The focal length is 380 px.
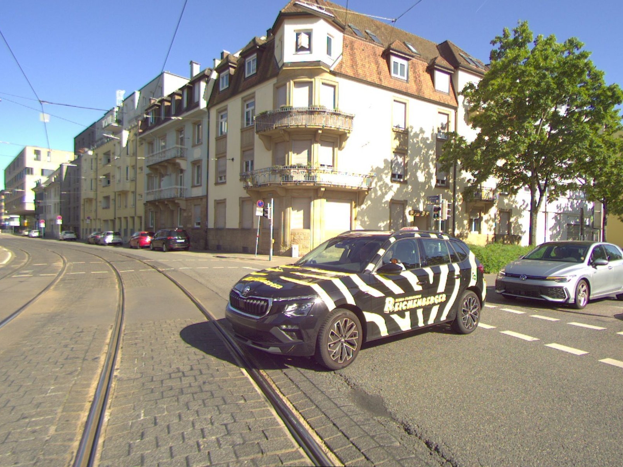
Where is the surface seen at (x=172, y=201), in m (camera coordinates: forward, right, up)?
(35.69, -12.73, 2.86)

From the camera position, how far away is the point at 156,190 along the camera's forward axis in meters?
36.5

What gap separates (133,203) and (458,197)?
34.4 metres

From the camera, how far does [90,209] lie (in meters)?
57.6

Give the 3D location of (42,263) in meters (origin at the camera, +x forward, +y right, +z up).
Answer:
(15.25, -10.45, -1.11)

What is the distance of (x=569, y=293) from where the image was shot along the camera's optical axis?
7987 mm

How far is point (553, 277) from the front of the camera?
8066 millimetres

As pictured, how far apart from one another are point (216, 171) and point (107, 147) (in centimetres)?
2983

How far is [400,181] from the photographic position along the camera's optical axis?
2679cm

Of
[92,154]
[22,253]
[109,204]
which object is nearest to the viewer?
[22,253]

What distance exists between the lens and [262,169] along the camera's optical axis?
25213 millimetres

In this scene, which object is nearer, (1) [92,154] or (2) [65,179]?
(1) [92,154]

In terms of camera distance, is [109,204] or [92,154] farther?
[92,154]

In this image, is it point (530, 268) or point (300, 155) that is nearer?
point (530, 268)

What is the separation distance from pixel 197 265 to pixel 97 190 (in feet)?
156

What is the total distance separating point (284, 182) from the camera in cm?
2280

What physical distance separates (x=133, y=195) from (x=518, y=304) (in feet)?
143

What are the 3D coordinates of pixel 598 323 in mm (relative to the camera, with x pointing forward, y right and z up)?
(6356, 4885, -1480)

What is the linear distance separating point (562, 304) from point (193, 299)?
7.86 metres

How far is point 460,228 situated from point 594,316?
2399 centimetres

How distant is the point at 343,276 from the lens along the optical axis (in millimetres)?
4348

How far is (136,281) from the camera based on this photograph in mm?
10531

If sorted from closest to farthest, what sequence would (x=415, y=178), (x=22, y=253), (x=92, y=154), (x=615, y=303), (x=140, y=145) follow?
(x=615, y=303) < (x=22, y=253) < (x=415, y=178) < (x=140, y=145) < (x=92, y=154)
